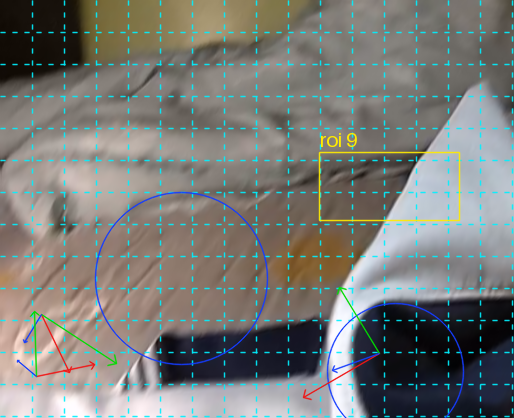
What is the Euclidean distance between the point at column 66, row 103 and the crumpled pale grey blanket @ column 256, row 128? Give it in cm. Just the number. 45.1
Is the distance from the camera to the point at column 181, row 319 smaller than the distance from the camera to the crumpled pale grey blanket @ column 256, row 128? yes
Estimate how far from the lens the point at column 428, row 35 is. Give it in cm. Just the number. 63.5
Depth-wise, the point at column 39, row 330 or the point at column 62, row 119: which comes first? point at column 39, row 330
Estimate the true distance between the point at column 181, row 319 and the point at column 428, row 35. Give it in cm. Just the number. 49.7
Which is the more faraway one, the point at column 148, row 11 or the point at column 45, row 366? point at column 148, row 11
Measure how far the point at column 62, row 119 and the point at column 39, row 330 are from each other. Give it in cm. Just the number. 50.4
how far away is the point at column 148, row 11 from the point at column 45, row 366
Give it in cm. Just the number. 93.8
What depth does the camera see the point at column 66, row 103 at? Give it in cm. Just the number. 93.7
